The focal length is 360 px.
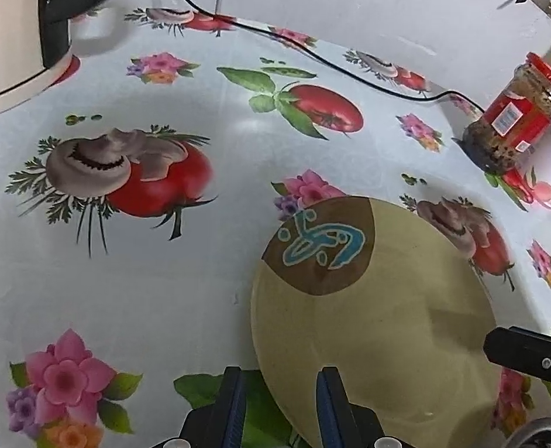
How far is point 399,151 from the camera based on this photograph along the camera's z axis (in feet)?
0.945

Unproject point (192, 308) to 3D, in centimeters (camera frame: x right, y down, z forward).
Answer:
(-3.7, 3.7, 15.4)

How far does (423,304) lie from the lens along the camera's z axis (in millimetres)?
180

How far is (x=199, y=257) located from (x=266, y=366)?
0.216ft

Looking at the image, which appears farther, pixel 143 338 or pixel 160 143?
pixel 160 143

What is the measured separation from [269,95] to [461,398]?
0.820ft

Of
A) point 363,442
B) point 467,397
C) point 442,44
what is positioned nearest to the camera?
point 363,442

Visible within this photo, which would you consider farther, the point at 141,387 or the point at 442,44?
the point at 442,44

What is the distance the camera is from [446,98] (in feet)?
1.373

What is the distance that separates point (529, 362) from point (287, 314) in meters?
0.118

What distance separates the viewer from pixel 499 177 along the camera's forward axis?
340 millimetres

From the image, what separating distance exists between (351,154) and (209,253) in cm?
14.0

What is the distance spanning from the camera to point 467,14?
426 mm

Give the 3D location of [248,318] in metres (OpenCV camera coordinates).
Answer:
(-0.012, 0.043, 0.160)

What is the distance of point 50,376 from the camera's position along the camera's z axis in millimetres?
117

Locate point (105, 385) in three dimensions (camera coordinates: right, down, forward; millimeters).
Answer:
(-69, 62, 122)

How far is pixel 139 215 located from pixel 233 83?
0.152 metres

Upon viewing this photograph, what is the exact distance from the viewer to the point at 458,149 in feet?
1.109

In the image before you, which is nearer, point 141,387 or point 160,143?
point 141,387

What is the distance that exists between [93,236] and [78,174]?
45mm

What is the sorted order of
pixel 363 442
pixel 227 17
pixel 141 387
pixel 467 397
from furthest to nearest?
pixel 227 17 > pixel 467 397 > pixel 141 387 > pixel 363 442

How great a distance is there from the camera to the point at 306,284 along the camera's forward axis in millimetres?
163

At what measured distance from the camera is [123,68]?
25.5cm
